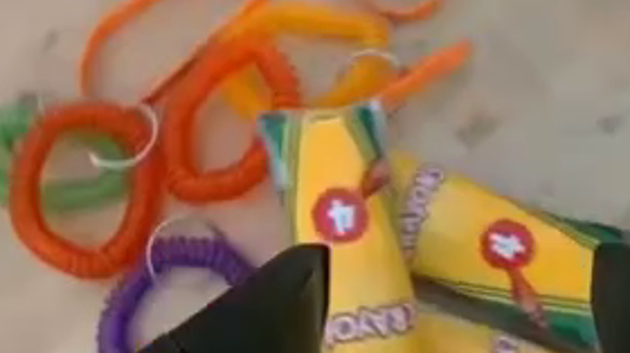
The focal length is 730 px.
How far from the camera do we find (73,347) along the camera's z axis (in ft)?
0.802

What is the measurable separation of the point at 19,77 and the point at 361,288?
151 millimetres

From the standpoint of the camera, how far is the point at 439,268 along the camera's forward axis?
8.35 inches

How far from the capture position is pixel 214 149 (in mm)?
246

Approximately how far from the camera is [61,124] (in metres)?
0.241

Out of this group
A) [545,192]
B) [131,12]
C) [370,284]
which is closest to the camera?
[370,284]

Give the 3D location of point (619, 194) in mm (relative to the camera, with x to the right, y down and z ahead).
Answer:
(97, 6, 223)

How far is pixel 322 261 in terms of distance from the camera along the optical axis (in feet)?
0.359

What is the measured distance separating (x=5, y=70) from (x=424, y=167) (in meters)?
0.152

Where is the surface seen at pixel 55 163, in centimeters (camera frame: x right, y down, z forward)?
(-8.5, -0.5, 25.1)

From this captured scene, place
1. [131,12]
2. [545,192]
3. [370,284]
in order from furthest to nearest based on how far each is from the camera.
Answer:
[131,12] → [545,192] → [370,284]

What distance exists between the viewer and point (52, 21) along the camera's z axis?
0.266m

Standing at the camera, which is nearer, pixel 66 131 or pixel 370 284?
pixel 370 284

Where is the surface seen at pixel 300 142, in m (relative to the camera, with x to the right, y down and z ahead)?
(-0.003, -0.010, 0.203)

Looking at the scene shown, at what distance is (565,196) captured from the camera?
226 millimetres

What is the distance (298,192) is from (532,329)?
3.09 inches

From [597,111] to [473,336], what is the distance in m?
0.084

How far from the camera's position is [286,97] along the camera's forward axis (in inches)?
9.16

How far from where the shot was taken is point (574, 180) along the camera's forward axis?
0.226 meters

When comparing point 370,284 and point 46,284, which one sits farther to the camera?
point 46,284

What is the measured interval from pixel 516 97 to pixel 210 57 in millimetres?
101

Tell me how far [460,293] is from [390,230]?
0.033 metres
